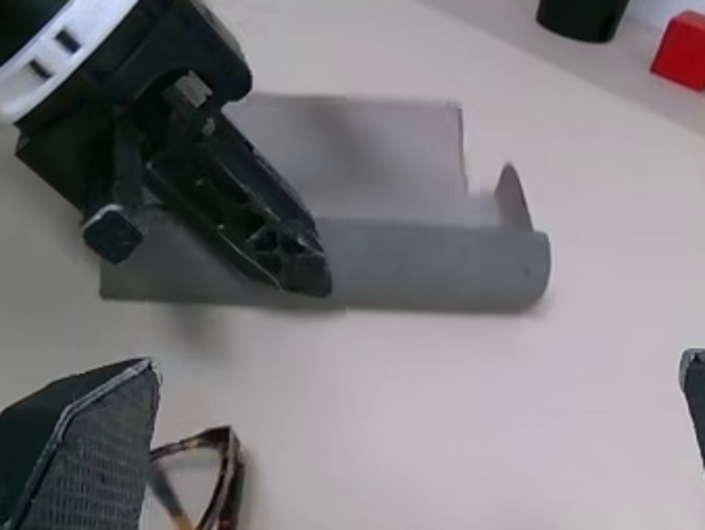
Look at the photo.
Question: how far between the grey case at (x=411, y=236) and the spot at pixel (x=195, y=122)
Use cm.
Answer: 8.6 centimeters

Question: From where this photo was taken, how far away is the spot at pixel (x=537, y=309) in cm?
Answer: 31.4 centimeters

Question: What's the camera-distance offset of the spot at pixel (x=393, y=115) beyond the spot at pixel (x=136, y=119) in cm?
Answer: 11.9 centimeters

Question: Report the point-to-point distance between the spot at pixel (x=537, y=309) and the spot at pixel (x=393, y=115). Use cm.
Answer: 10.0 centimeters

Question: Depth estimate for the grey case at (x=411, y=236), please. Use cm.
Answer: 28.0 centimeters

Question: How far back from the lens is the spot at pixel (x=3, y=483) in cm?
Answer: 6.5 centimeters

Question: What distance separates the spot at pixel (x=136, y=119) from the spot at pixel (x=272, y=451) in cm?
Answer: 9.9 centimeters

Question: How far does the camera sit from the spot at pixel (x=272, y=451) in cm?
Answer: 22.8 centimeters

